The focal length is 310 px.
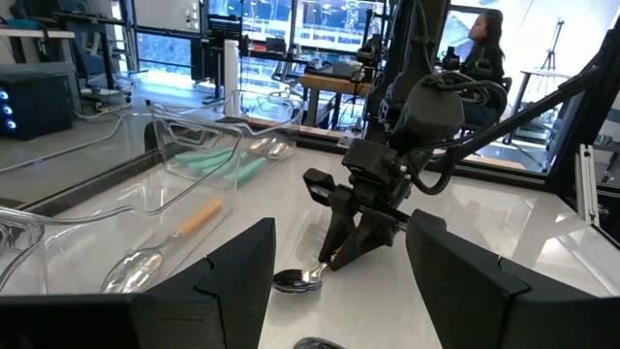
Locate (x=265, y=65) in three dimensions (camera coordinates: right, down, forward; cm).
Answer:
(-55.1, -130.1, 363.6)

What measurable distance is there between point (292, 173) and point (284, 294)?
0.29 metres

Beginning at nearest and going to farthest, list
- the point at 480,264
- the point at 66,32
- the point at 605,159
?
1. the point at 480,264
2. the point at 66,32
3. the point at 605,159

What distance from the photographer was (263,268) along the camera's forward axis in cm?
8.7

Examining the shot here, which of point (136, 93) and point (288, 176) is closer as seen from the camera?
point (288, 176)

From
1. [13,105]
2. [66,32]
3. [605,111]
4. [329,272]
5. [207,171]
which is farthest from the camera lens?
[66,32]

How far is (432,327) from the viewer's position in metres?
0.29

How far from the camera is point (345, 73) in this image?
209.0cm

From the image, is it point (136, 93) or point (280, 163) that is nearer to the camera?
point (280, 163)

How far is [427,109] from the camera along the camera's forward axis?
0.34 m

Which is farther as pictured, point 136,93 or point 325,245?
point 136,93

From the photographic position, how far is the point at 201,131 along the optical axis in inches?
18.52

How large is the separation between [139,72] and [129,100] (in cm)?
71.4

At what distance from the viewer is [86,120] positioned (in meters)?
3.08

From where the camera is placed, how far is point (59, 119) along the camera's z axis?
9.028 ft

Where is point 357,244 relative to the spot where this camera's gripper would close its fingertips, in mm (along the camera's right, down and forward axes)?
(40, 57, 245)

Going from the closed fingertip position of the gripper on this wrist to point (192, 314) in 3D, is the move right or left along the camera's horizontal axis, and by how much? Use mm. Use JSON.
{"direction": "left", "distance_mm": 29}

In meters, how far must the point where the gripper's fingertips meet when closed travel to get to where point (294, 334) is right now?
0.20

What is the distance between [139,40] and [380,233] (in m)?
4.90

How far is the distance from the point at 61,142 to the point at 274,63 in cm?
219.7

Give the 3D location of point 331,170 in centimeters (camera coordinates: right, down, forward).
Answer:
(3.5, -1.4, 60.4)

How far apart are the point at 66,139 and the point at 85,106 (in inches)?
35.55

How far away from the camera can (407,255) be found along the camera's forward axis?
38.3 centimetres

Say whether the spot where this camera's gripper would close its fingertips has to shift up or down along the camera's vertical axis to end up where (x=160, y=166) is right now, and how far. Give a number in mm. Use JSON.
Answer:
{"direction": "up", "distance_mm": 38}

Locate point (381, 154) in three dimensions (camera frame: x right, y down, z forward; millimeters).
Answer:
(74, -25, 342)

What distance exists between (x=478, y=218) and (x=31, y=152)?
9.884ft

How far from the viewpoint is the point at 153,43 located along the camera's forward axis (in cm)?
414.4
